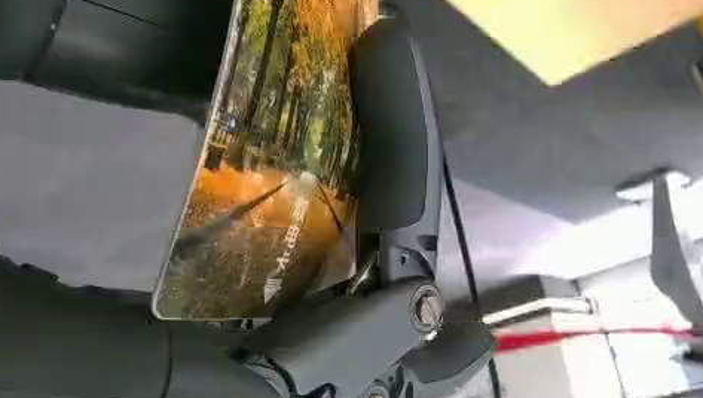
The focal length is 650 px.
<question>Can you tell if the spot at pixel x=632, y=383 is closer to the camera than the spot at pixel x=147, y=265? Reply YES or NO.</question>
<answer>NO</answer>
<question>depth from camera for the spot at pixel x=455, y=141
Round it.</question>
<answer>2.5 m</answer>
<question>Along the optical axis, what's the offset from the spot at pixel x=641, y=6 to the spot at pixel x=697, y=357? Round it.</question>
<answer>2.5 m</answer>
